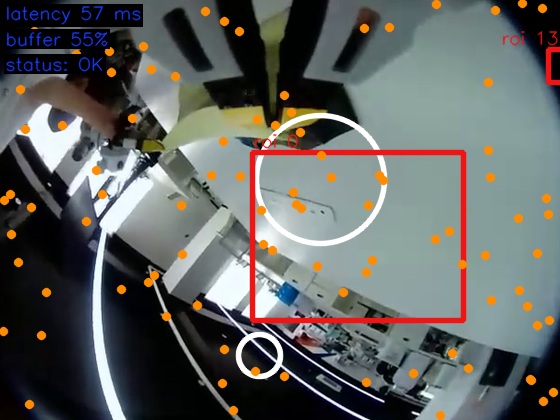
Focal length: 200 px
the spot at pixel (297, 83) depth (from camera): 2.8 inches
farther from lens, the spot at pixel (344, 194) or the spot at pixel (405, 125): The spot at pixel (344, 194)
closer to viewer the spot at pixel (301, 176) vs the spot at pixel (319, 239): The spot at pixel (301, 176)
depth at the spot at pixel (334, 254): 24.1 inches
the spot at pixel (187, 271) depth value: 157.7 inches
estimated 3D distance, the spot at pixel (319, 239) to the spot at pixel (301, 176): 10.8 inches
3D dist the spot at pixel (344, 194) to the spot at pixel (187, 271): 179.0 inches
